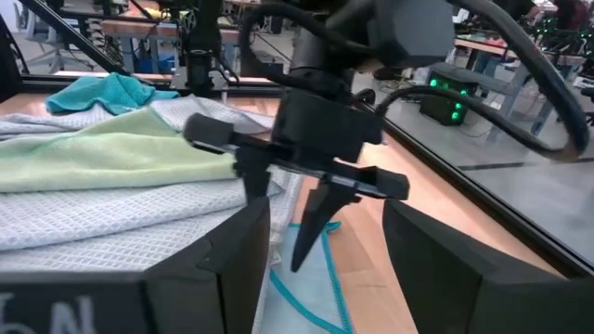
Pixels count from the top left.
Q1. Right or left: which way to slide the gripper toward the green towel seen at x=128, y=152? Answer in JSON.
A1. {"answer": "left"}

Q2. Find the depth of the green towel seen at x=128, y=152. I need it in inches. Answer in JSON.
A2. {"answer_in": 16.2}

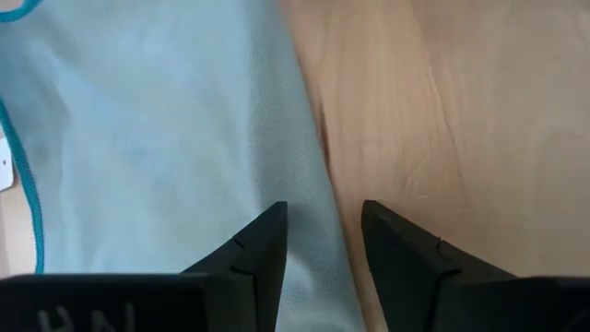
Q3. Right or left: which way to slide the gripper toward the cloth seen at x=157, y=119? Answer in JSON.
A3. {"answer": "left"}

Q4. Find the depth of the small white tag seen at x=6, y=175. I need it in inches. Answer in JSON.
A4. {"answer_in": 7.5}

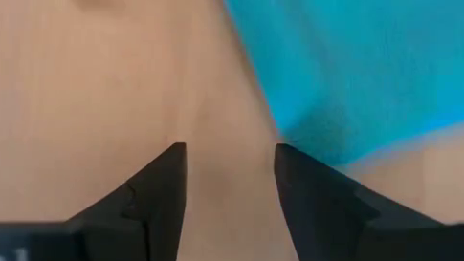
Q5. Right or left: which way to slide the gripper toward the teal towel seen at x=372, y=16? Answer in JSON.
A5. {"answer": "right"}

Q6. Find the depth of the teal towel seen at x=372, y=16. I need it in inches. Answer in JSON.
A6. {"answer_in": 4.5}

